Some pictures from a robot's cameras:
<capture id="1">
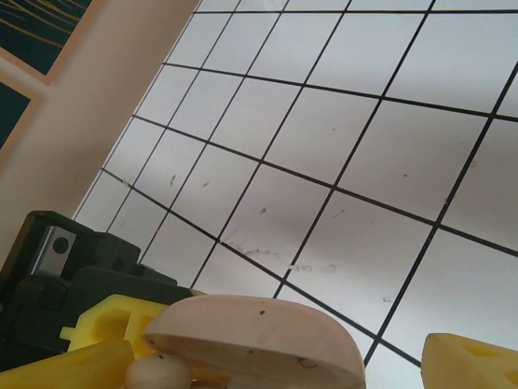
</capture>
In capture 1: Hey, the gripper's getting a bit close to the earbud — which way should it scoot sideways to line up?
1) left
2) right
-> 1
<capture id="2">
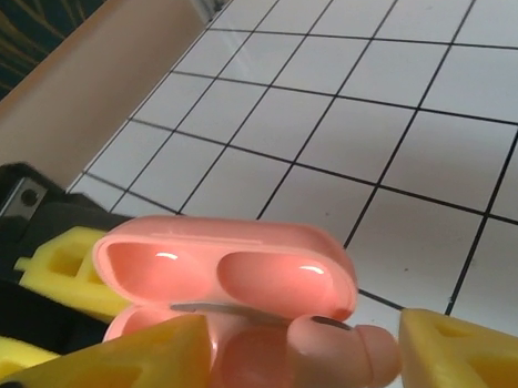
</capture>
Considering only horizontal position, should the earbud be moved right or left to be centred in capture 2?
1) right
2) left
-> 2
